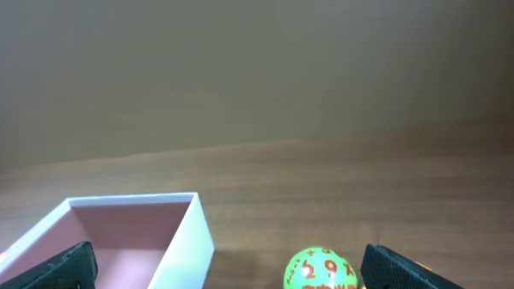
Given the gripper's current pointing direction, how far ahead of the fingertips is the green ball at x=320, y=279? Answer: 9.3 cm.
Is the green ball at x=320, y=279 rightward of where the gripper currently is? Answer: Yes.
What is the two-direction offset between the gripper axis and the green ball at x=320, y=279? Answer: Right: 6.8 cm; down: 11.7 cm.
